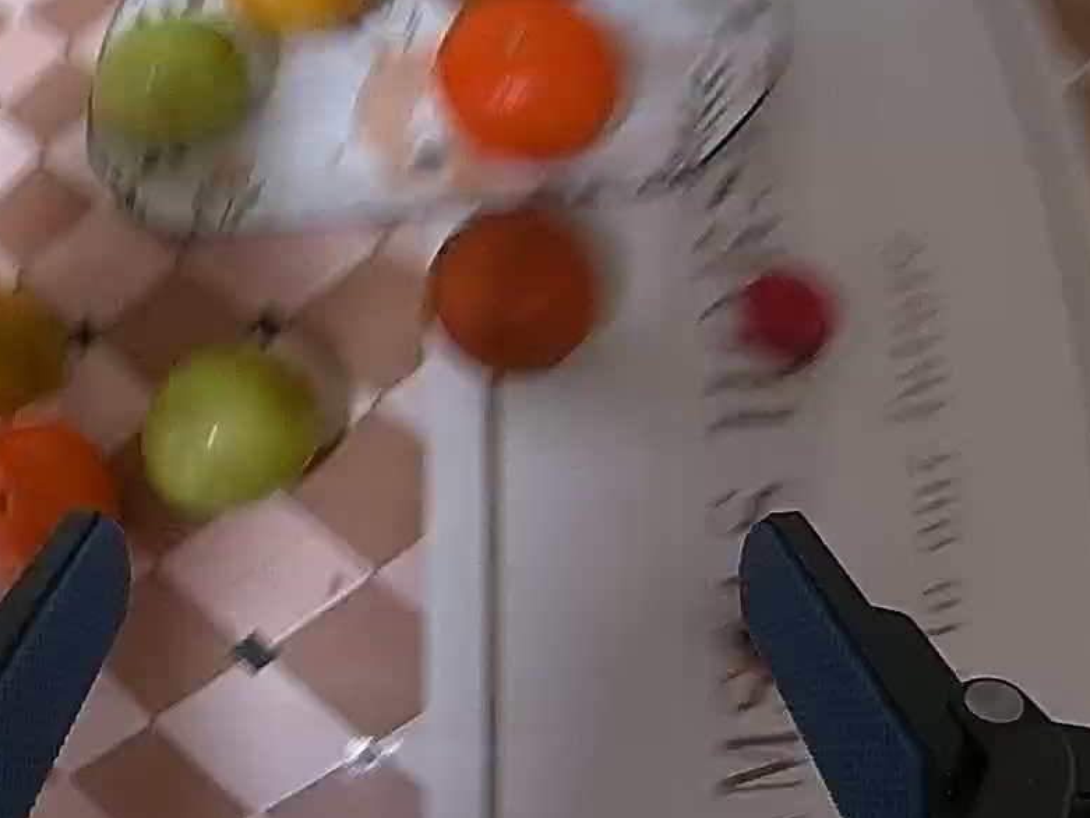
is the green fruit seen at (230, 432) over 3 inches wide
(yes/no)

no

If I'm looking through this camera, how far away is the orange seen at (525, 66) in inches? A rough figure will do. Leave out the unit.

11

